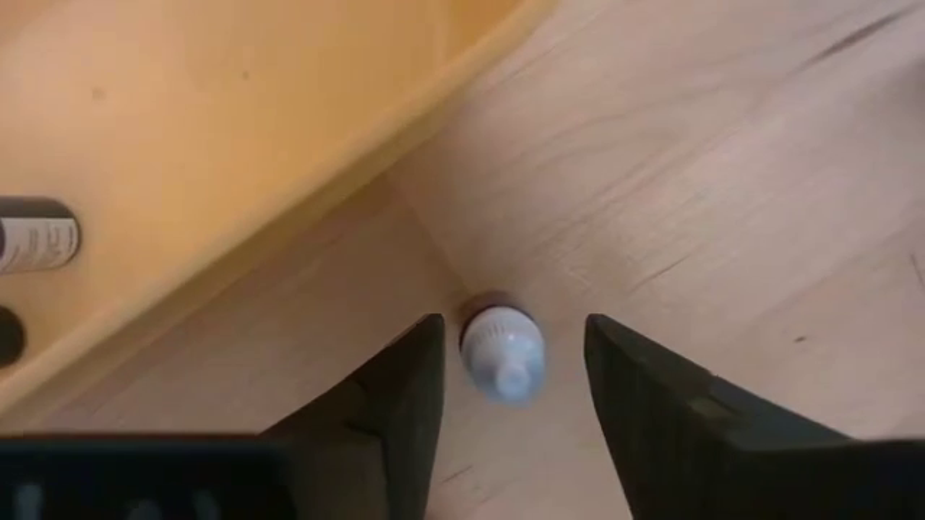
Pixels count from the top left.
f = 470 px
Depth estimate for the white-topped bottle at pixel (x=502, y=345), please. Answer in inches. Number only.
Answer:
4.4
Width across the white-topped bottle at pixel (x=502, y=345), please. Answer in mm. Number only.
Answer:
20
